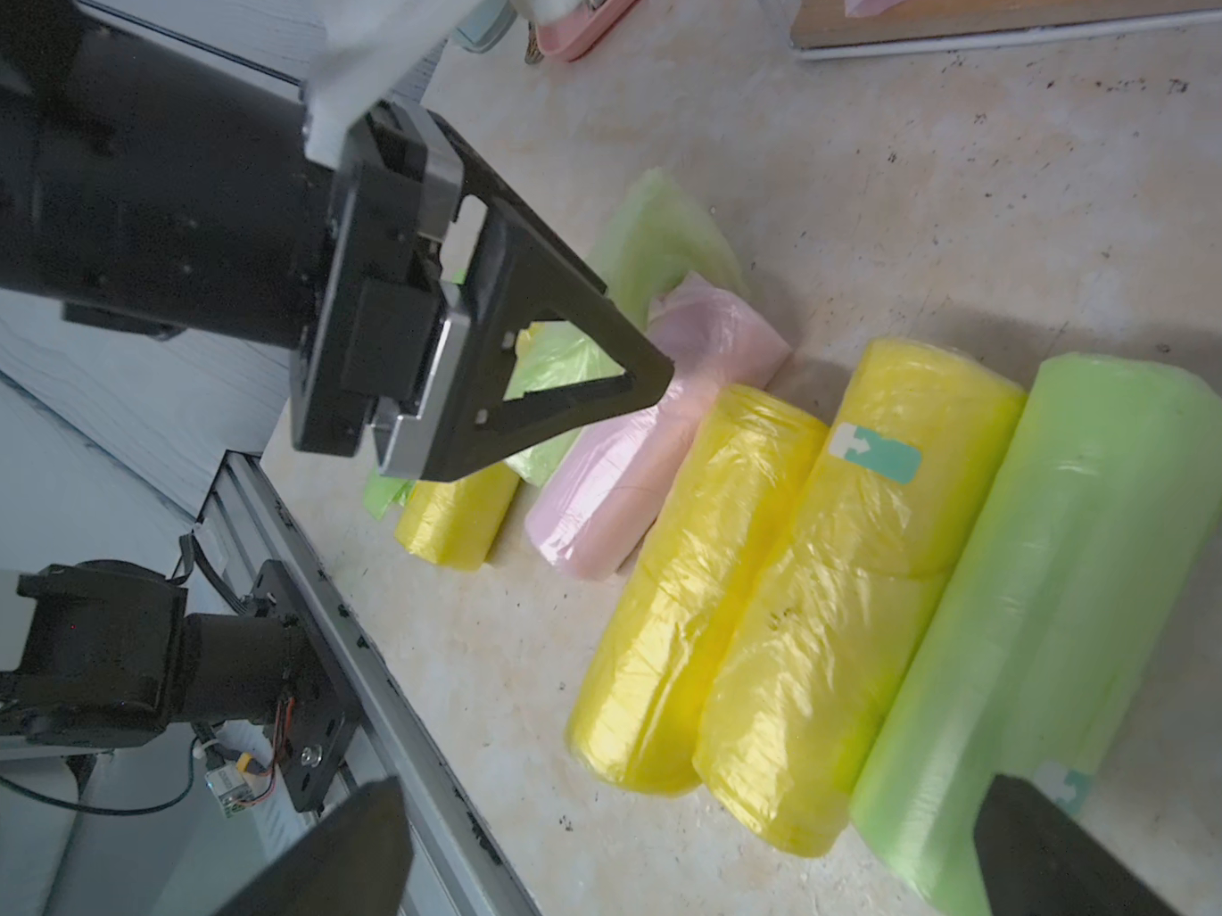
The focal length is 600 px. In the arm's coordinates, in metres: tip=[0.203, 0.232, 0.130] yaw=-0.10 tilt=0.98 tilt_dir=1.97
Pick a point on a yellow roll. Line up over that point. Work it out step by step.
Yellow roll: at (896, 487)
Spot straight below the gripper: (876, 755)
Offset right in the image ≈ 0.014 m
Offset up in the image ≈ 0.062 m
Image right, in the arm's axes = (cos(yaw), sin(yaw)) = (cos(-0.10), sin(-0.10)) = (0.995, -0.100)
Image up, in the arm's axes = (-sin(yaw), cos(yaw)) = (0.100, 0.995)
Move = offset right * image right + offset up * image up = 0.014 * (0.995, -0.100) + 0.062 * (0.100, 0.995) = (0.020, 0.060) m
Goal = tip + move = (0.203, 0.232) + (0.020, 0.060) = (0.223, 0.292) m
Length of the move = sqrt(0.020^2 + 0.060^2) = 0.063 m
Already lined up (within 0.02 m)? 0.063 >= 0.02, so no
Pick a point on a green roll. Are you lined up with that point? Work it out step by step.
Green roll: at (1128, 453)
Spot straight below the gripper: (876, 755)
Offset right in the image ≈ 0.066 m
Offset up in the image ≈ 0.061 m
Image right, in the arm's axes = (cos(yaw), sin(yaw)) = (cos(-0.10), sin(-0.10)) = (0.995, -0.100)
Image up, in the arm's axes = (-sin(yaw), cos(yaw)) = (0.100, 0.995)
Move = offset right * image right + offset up * image up = 0.066 * (0.995, -0.100) + 0.061 * (0.100, 0.995) = (0.072, 0.054) m
Goal = tip + move = (0.203, 0.232) + (0.072, 0.054) = (0.275, 0.286) m
Length of the move = sqrt(0.072^2 + 0.054^2) = 0.090 m
Lined up (within 0.02 m)? 0.090 >= 0.02, so no
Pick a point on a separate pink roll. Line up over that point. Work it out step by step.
Separate pink roll: at (598, 505)
Spot straight below the gripper: (876, 755)
Offset right in the image ≈ -0.106 m
Offset up in the image ≈ 0.077 m
Image right, in the arm's axes = (cos(yaw), sin(yaw)) = (cos(-0.10), sin(-0.10)) = (0.995, -0.100)
Image up, in the arm's axes = (-sin(yaw), cos(yaw)) = (0.100, 0.995)
Move = offset right * image right + offset up * image up = -0.106 * (0.995, -0.100) + 0.077 * (0.100, 0.995) = (-0.098, 0.087) m
Goal = tip + move = (0.203, 0.232) + (-0.098, 0.087) = (0.105, 0.319) m
Length of the move = sqrt((-0.098)^2 + 0.087^2) = 0.131 m
Already lined up (within 0.02 m)? 0.131 >= 0.02, so no
